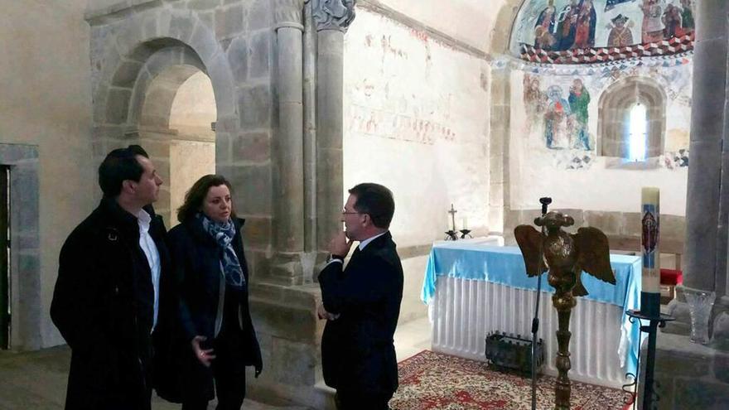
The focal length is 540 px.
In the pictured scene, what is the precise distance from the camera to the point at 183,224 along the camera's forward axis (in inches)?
99.7

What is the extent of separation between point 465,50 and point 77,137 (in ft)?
15.4

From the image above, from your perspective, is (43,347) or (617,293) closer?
(617,293)

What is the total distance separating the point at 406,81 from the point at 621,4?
3.67 meters

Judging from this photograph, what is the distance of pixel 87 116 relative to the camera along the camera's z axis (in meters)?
5.46

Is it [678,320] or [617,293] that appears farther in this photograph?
[617,293]

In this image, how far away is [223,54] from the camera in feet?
14.3

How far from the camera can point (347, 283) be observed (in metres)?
2.02

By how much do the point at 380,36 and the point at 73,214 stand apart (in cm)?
354

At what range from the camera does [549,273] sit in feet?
7.43

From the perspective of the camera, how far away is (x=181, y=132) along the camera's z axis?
6453 mm

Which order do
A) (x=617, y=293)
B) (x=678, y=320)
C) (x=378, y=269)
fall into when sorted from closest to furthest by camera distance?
(x=378, y=269) < (x=678, y=320) < (x=617, y=293)

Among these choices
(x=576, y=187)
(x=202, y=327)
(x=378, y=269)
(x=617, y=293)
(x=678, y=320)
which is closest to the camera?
(x=378, y=269)

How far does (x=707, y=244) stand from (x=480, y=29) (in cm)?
514

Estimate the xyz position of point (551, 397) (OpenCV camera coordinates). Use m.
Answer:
(1.34, 1.38, 3.89)

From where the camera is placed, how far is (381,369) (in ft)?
6.80

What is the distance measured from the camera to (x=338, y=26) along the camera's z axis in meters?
4.00

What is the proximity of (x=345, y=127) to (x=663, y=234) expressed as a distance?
471cm

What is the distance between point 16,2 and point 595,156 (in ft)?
23.1

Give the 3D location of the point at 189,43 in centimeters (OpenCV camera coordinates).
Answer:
(-147, -136, 455)

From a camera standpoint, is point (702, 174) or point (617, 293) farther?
point (617, 293)

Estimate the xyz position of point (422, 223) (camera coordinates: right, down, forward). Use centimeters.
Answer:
(67, 21, 622)

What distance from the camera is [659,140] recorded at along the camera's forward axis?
7.34m
